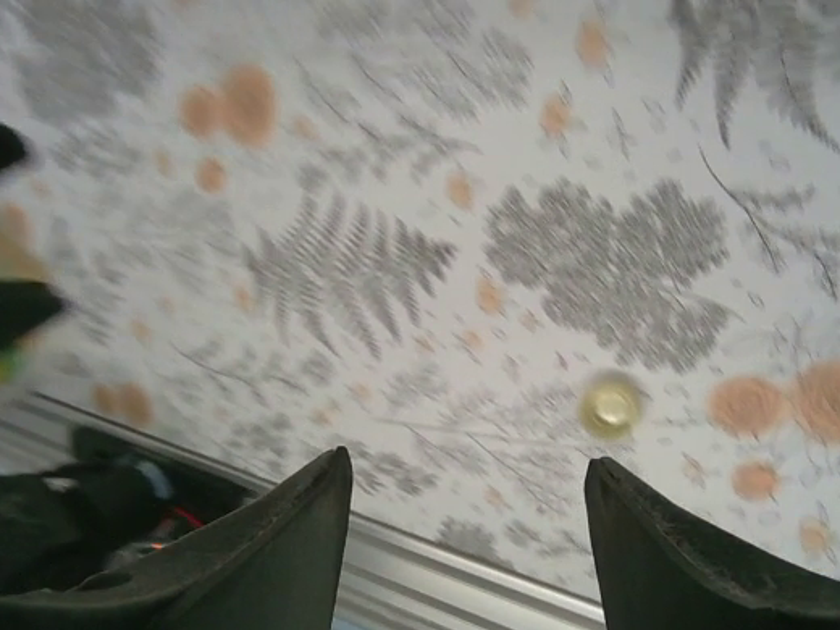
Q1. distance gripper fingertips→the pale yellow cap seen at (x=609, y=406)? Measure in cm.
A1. 19.9 cm

